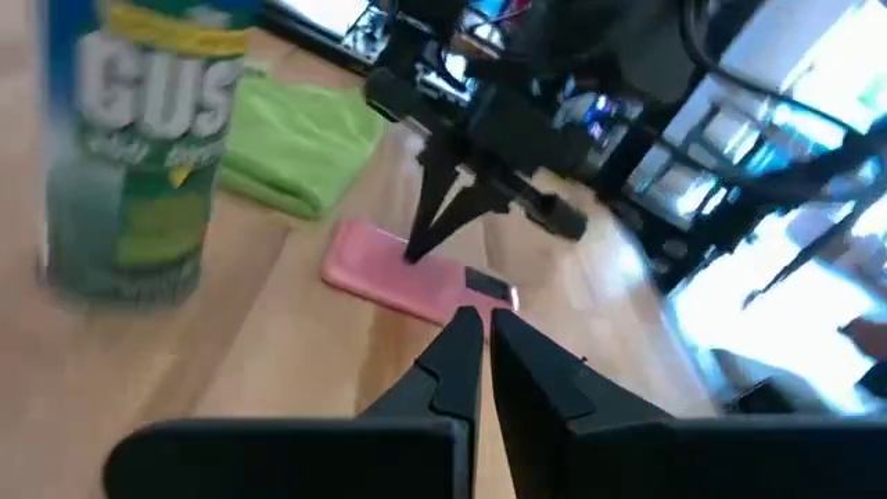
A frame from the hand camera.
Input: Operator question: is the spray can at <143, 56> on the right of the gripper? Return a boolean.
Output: false
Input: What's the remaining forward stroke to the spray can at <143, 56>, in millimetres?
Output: Depth-wise, along the approach, the spray can at <143, 56> lies in front of the fingers by 74 millimetres.
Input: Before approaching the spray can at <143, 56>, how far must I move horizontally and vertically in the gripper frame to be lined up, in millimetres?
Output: In the end effector's frame, pointing the fingers straight at the spray can at <143, 56> calls for a shift of 118 millimetres left and 68 millimetres up.
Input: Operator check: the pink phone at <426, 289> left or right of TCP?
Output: In this image, the pink phone at <426, 289> sits on the gripper's left.
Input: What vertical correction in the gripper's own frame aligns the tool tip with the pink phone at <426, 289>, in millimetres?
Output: The gripper's vertical error to the pink phone at <426, 289>, expressed in its own frame, is 79 millimetres down.
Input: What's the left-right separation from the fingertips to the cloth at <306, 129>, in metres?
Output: The side-to-side move that centers the gripper on the cloth at <306, 129> is 0.140 metres left.
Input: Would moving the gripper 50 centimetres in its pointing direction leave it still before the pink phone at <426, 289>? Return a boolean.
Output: false
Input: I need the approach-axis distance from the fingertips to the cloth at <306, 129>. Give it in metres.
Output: The fingertips would come level with the cloth at <306, 129> after a forward move of 0.329 metres.
